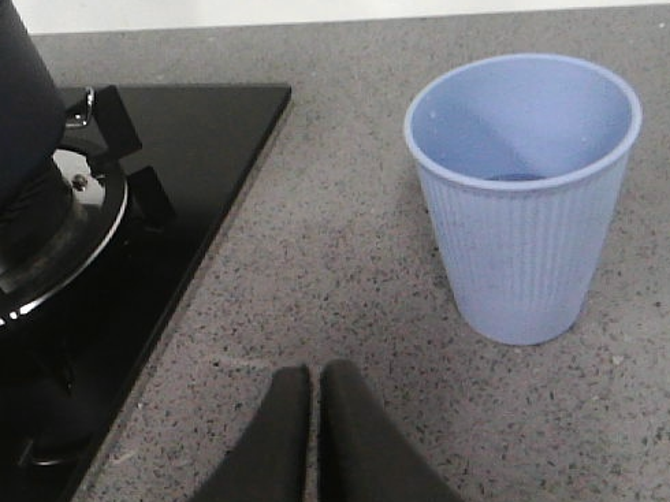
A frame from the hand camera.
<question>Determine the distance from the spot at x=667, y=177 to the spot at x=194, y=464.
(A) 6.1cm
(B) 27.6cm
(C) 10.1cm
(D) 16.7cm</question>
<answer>B</answer>
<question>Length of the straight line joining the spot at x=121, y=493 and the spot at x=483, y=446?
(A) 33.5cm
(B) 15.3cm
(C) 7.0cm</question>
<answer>B</answer>
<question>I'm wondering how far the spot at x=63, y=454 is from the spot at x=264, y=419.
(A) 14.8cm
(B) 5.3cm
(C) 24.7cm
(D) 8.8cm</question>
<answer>C</answer>
